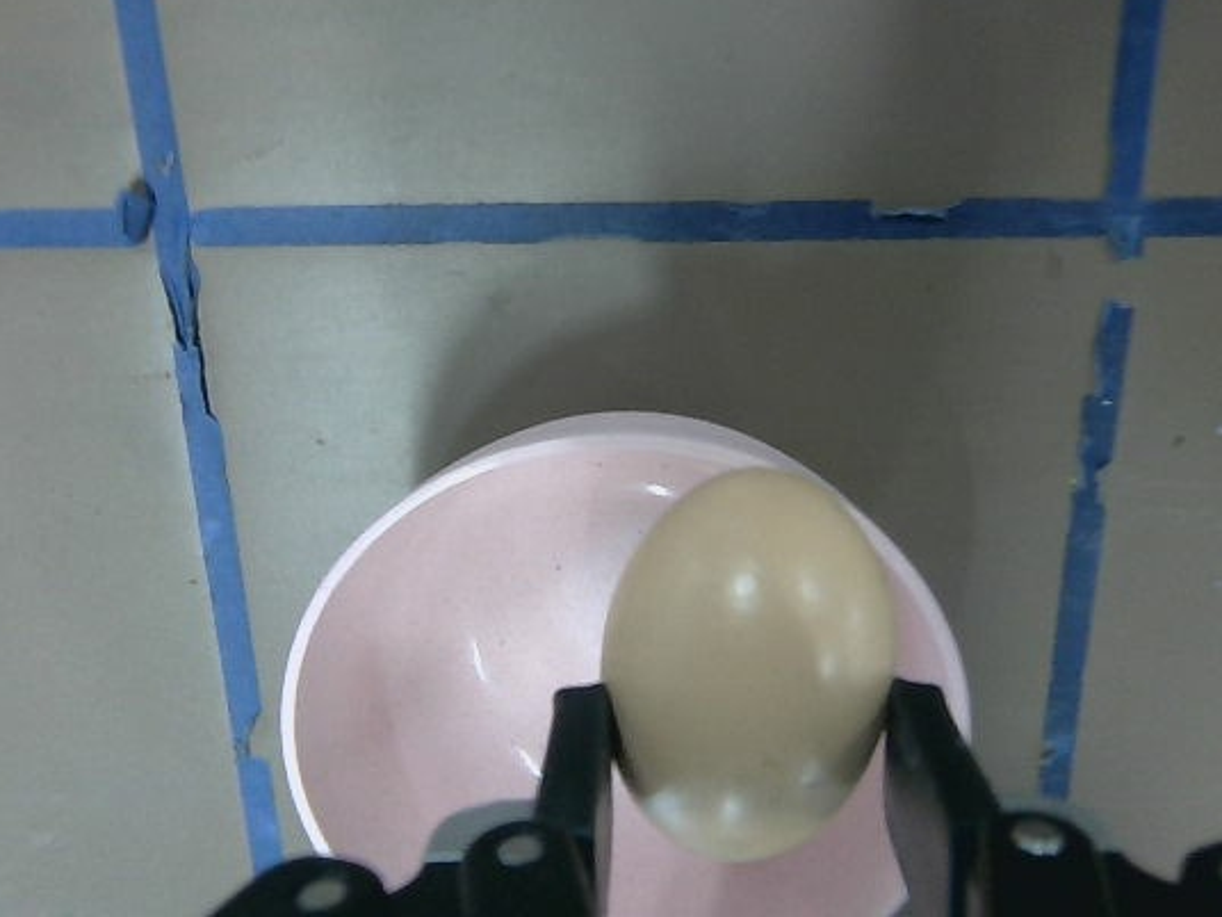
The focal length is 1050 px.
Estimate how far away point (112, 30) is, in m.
0.252
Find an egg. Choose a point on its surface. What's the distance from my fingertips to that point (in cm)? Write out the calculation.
Where the fingertips would meet: pixel (744, 751), depth ~ 16.0 cm
Egg: pixel (751, 621), depth ~ 14.3 cm
Ahead = object depth - fingertip depth = 14.3 - 16.0 = -1.7 cm
Right of the fingertips ~ 0.0 cm
Down from the fingertips ~ -2.4 cm
Straight-line distance = sqrt(ahead**2 + right**2 + down**2) = sqrt((-1.7)**2 + 0.0**2 + (-2.4)**2) = 2.9 cm
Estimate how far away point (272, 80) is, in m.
0.255
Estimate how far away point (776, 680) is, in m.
0.143
